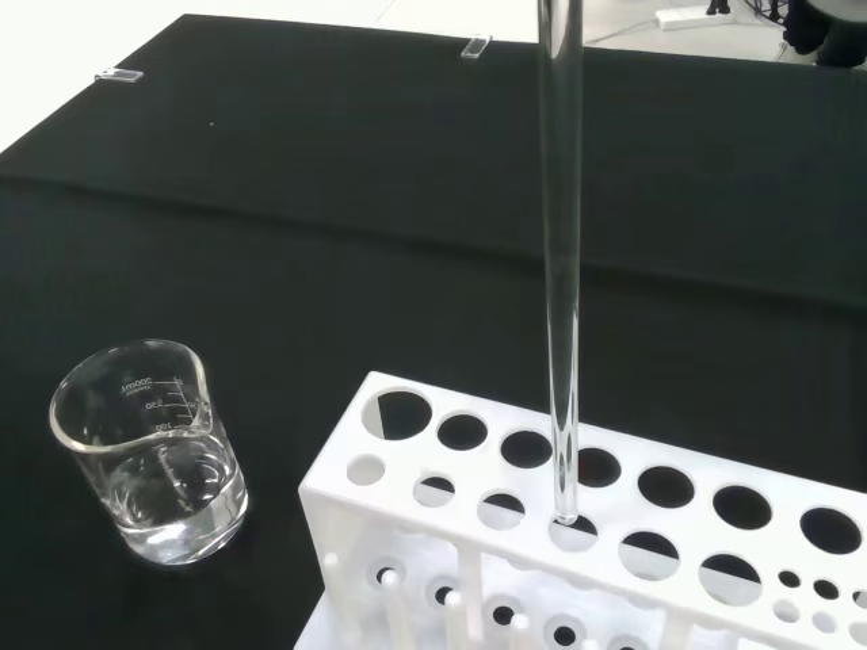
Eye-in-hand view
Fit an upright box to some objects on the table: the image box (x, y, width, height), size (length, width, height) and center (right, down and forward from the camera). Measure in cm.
clear glass beaker: [50, 340, 198, 225], [6.8, 6.5, 9.6], [-13.4, 6.6, 40.6] cm

